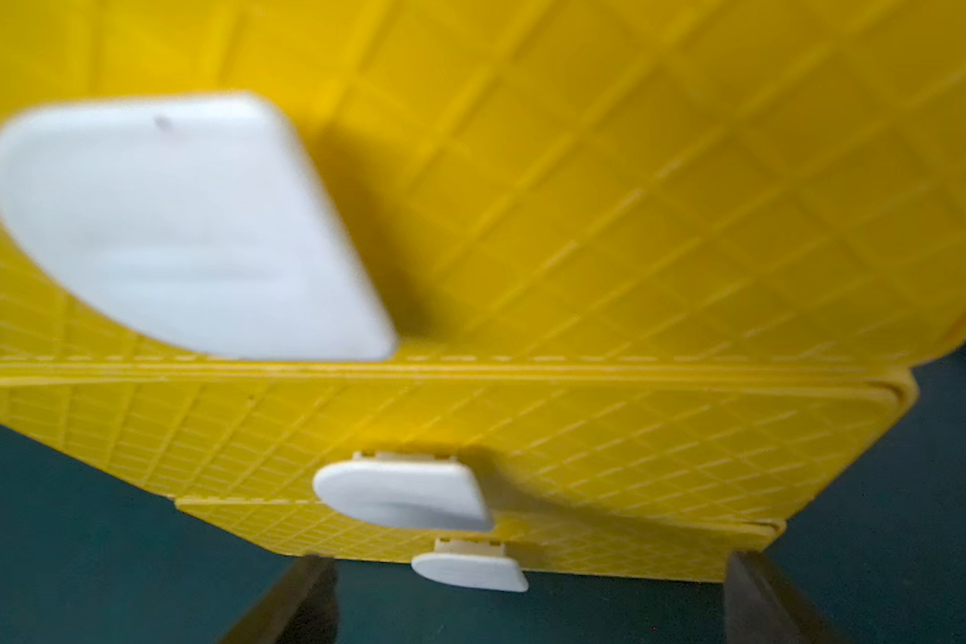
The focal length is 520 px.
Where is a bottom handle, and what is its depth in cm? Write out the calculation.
Position in the image: (471, 571)
Opposite edges: (413, 557), (522, 571)
Size in the image = sqrt((522 - 413)**2 + (571 - 557)**2) = 110 px
True size ~ 3.6 cm
Distance from the camera = focal length * true size / size in the image = 520 * 3.6 / 110 = 17.0 cm
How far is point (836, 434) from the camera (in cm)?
9.2
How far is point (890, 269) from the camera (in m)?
0.064
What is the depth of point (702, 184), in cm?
5.6
